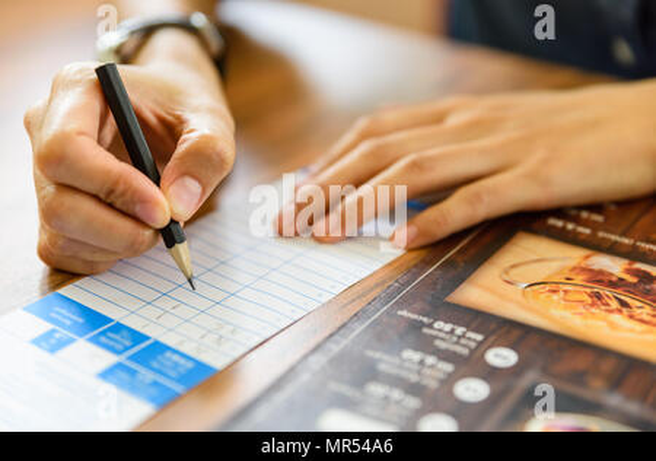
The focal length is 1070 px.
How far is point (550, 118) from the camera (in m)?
0.522
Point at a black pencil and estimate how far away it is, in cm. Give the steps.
Pixel: (143, 159)
Edges: (102, 66), (193, 288)
Span in the image = sqrt((193 - 102)^2 + (288 - 66)^2) = 240 px
Real span: about 9.0 cm
Depth = focal length * real span / span in the image = 1070 * 9.0 / 240 = 40.1 cm
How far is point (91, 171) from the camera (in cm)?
38.5
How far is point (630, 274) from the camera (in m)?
0.424
